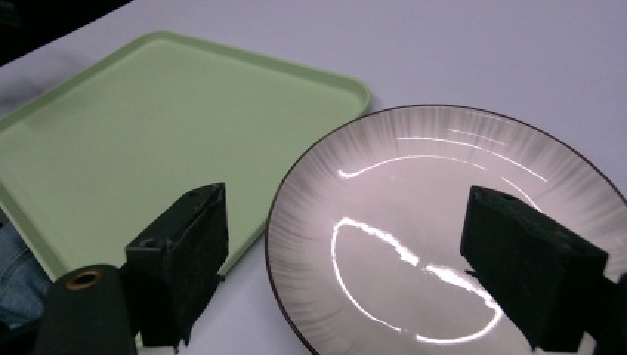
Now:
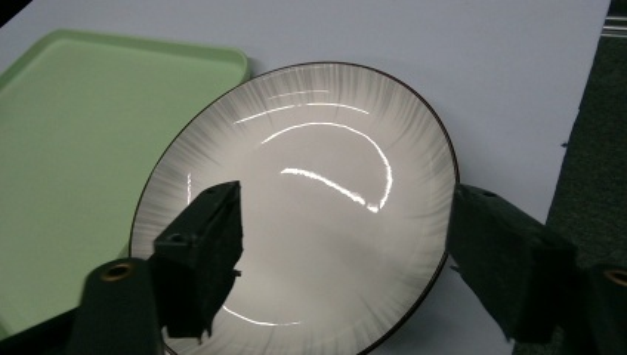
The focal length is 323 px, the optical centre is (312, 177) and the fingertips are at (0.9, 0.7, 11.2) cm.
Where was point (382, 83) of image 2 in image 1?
[532, 136]
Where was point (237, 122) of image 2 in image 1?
[364, 144]
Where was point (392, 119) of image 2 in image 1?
[540, 170]
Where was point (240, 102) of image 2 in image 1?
[372, 128]
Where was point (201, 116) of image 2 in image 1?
[335, 133]
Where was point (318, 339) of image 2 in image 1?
out of view
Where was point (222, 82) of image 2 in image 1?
[339, 108]
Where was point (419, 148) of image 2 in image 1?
[577, 204]
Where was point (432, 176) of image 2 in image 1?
[599, 235]
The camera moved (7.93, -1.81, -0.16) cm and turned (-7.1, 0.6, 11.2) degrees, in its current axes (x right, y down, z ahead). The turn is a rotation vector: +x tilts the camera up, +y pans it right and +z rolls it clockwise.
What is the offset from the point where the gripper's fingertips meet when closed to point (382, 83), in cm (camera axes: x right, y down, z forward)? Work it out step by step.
In image 1: (532, 136)
Lens distortion: small
With the camera's turn undone = (532, 136) rotated by (7.1, -0.6, -11.2) degrees = (518, 52)
Parallax in x = 518 − 382 = 136 px
Pixels from centre = 518 − 312 = 206 px
Depth = (focal length × move right − pixels from centre × move ahead) / parallax = (323 × 7.93 − 206 × (-0.16)) / 136 = (2561.39 − (-32.96)) / 136 = 2594.35 / 136 = 19.1 cm
Right of the camera = (x − centre x) × depth / focal length = (382 − 312) × 19.1 / 323 = 4.1 cm
Down from the camera = (y − centre y) × depth / focal length = (83 − 177) × 19.1 / 323 = -5.6 cm
From the fingertips = (right, down, depth) − fingertips = (4.1, -5.6, 19.1) − (0.9, 0.7, 11.2) = (3.2, -6.3, 7.9) cm
Between the fingers? no
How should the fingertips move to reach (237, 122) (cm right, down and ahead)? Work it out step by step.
In image 1: (364, 144)
Lens distortion: small
With the camera's turn undone = (364, 144) rotated by (7.1, -0.6, -11.2) degrees = (350, 94)
Parallax in x = 350 − 237 = 113 px
Pixels from centre = 350 − 312 = 38 px
Depth = (focal length × move right − pixels from centre × move ahead) / parallax = (323 × 7.93 − 38 × (-0.16)) / 113 = (2561.39 − (-6.08)) / 113 = 2567.47 / 113 = 22.7 cm
Right of the camera = (x − centre x) × depth / focal length = (237 − 312) × 22.7 / 323 = -5.3 cm
Down from the camera = (y − centre y) × depth / focal length = (122 − 177) × 22.7 / 323 = -3.9 cm
From the fingertips = (right, down, depth) − fingertips = (-5.3, -3.9, 22.7) − (0.9, 0.7, 11.2) = (-6.2, -4.6, 11.5) cm
Between the fingers? no
